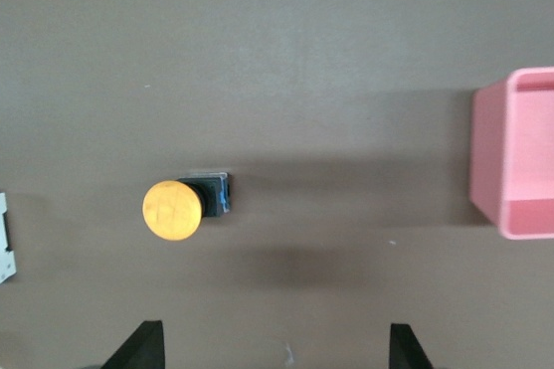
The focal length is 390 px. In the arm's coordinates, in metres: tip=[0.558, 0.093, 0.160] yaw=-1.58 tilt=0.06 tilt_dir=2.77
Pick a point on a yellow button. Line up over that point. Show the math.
Yellow button: pixel (171, 206)
Going straight down, the gripper lands at: (295, 230)
Gap right in the picture ≈ -0.074 m
Gap up in the picture ≈ 0.038 m
Picture right, in the arm's axes = (cos(yaw), sin(yaw)) = (cos(-1.58), sin(-1.58)) = (-0.009, -1.000)
Picture up, in the arm's axes = (-sin(yaw), cos(yaw)) = (1.000, -0.009)
Move = gap right × picture right + gap up × picture up = -0.074 × (-0.009, -1.000) + 0.038 × (1.000, -0.009) = (0.039, 0.074) m
Goal = tip + move = (0.558, 0.093) + (0.039, 0.074) = (0.597, 0.167) m
Distance to move = √(0.039² + 0.074²) = 0.084 m
Lined up before the move (within 0.02 m)? 0.084 ≥ 0.02, so no
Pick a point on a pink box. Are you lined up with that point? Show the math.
Pink box: pixel (547, 122)
Going straight down, the gripper lands at: (295, 230)
Gap right in the picture ≈ 0.202 m
Gap up in the picture ≈ 0.087 m
Picture right, in the arm's axes = (cos(yaw), sin(yaw)) = (cos(-1.58), sin(-1.58)) = (-0.009, -1.000)
Picture up, in the arm's axes = (-sin(yaw), cos(yaw)) = (1.000, -0.009)
Move = gap right × picture right + gap up × picture up = 0.202 × (-0.009, -1.000) + 0.087 × (1.000, -0.009) = (0.085, -0.203) m
Goal = tip + move = (0.558, 0.093) + (0.085, -0.203) = (0.643, -0.110) m
Distance to move = √(0.085² + (-0.203)²) = 0.220 m
Lined up (within 0.02 m)? 0.220 ≥ 0.02, so no
